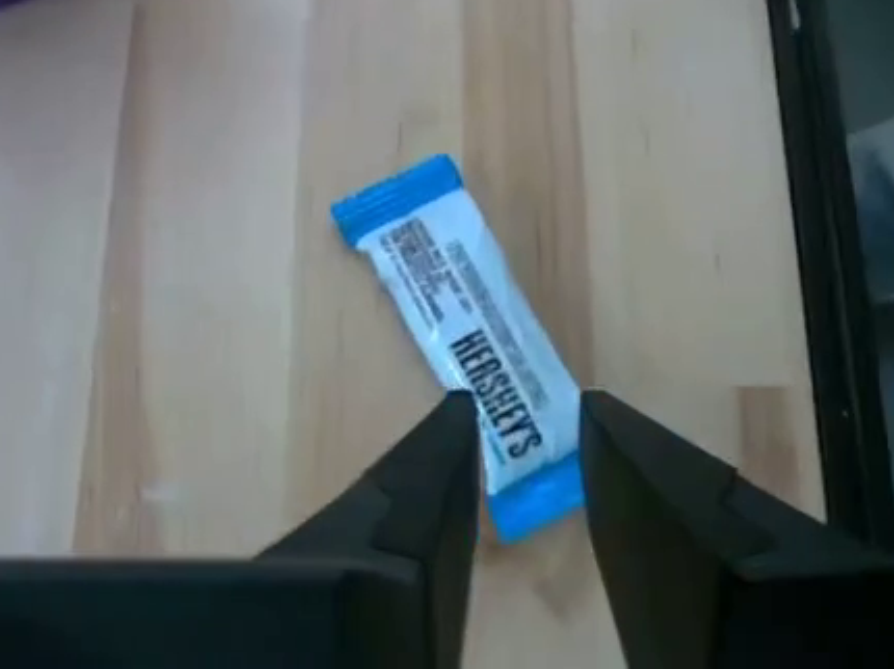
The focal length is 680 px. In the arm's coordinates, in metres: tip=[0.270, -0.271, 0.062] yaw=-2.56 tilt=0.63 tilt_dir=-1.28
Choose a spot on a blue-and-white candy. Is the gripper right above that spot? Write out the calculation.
Blue-and-white candy: pixel (464, 343)
Where the gripper would land: (461, 436)
Offset right in the picture ~ -0.003 m
Offset up in the picture ~ 0.021 m
Picture right, in the arm's axes = (cos(yaw), sin(yaw)) = (cos(-2.56), sin(-2.56)) = (-0.836, -0.549)
Picture up, in the arm's axes = (-sin(yaw), cos(yaw)) = (0.549, -0.836)
Move = offset right * picture right + offset up * picture up = -0.003 * (-0.836, -0.549) + 0.021 * (0.549, -0.836) = (0.014, -0.016) m
Goal = tip + move = (0.270, -0.271) + (0.014, -0.016) = (0.284, -0.287) m
Distance to move = sqrt(0.014**2 + (-0.016)**2) = 0.021 m
Lined up (within 0.02 m)? 0.021 >= 0.02, so no
